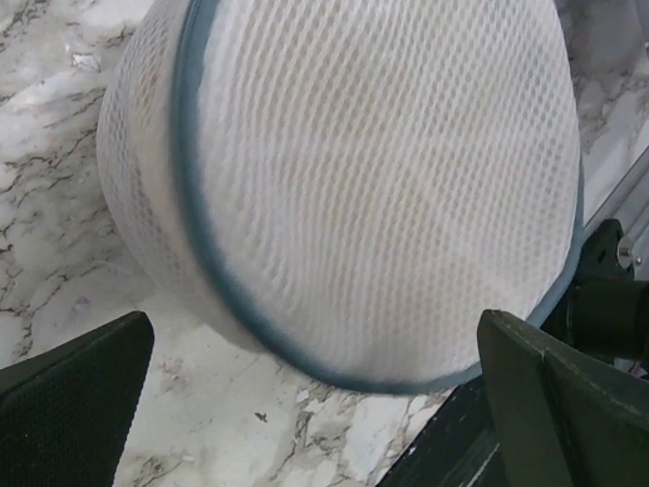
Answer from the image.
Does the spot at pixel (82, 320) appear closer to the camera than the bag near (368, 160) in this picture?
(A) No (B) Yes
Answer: (A)
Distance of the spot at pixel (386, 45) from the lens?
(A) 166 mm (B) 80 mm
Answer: (A)
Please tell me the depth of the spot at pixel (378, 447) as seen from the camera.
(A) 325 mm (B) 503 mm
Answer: (A)
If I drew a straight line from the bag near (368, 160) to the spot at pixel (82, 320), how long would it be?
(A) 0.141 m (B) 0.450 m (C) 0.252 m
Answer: (A)
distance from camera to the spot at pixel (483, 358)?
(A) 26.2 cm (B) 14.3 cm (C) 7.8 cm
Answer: (B)
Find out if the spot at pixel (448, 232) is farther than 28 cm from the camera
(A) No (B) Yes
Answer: (A)
